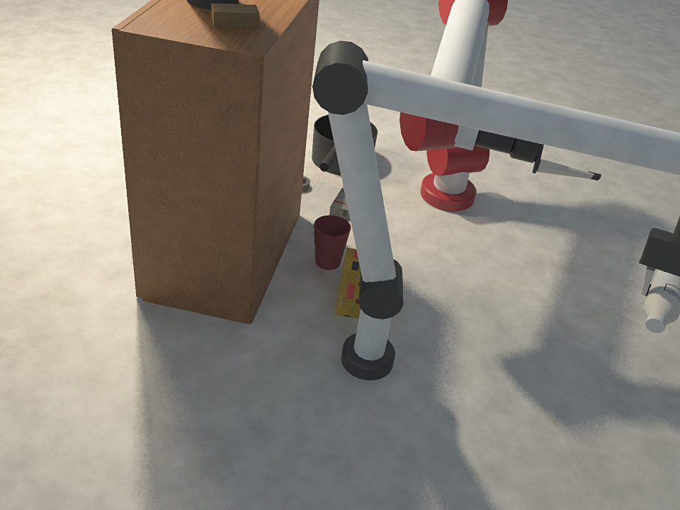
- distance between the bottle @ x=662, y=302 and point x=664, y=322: 0.04 m
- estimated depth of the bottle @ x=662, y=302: 1.13 m
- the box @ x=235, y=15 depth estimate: 1.08 m
